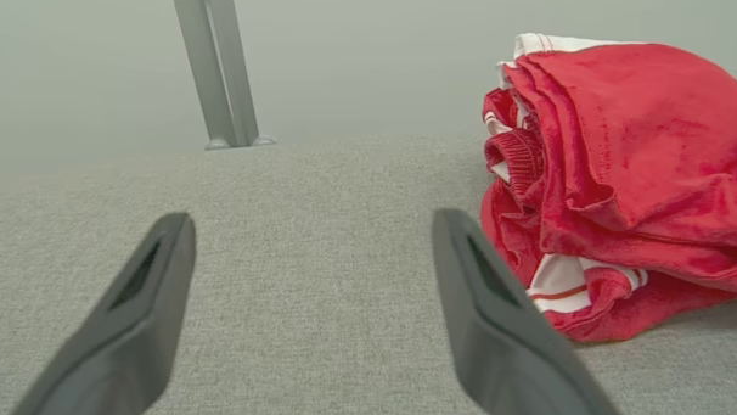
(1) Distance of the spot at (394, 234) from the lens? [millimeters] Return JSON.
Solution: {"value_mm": 384}
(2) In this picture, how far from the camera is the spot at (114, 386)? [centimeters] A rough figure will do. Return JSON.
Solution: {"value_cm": 7}
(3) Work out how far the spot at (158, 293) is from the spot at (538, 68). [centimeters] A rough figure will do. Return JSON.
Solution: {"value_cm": 31}
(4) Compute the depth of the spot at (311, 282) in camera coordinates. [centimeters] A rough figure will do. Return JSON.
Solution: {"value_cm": 35}
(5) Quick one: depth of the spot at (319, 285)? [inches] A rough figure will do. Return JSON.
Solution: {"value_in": 14}
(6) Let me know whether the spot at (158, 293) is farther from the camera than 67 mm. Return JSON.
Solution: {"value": true}
